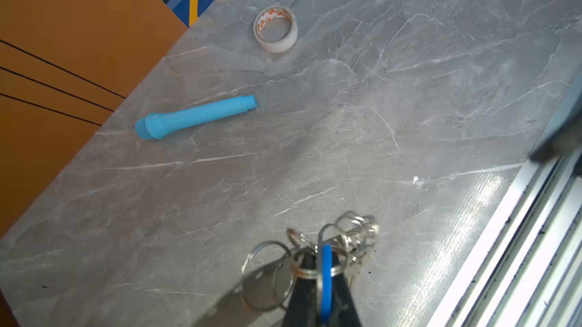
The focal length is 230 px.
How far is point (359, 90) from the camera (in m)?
0.446
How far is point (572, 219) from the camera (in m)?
0.352
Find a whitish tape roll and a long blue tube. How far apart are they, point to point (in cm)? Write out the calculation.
Whitish tape roll: at (273, 12), depth ≈ 50.4 cm
Long blue tube: at (156, 125), depth ≈ 43.8 cm
Gap across the image ≈ 31.2 cm
Depth gap = 50.4 − 43.8 = 6.6 cm
Distance = √(gap across the image² + depth gap²) = √(31.2² + 6.6²) = 31.9 cm
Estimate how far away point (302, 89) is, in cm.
46.3
